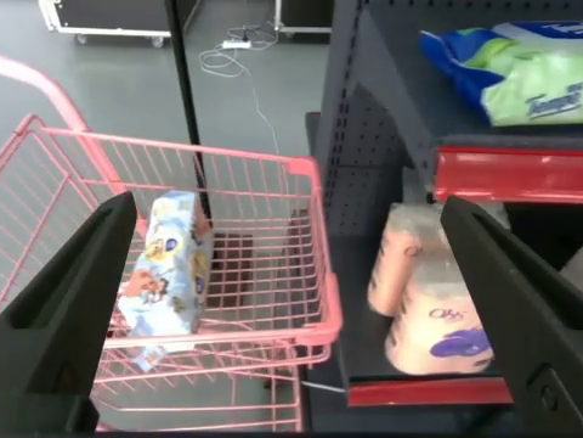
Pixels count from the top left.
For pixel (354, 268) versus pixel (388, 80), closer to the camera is pixel (388, 80).
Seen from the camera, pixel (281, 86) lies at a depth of 82.4 inches.
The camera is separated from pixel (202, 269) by 21.8 inches.
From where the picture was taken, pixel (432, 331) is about 20.4 inches away.
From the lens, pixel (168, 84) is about 81.6 inches away.
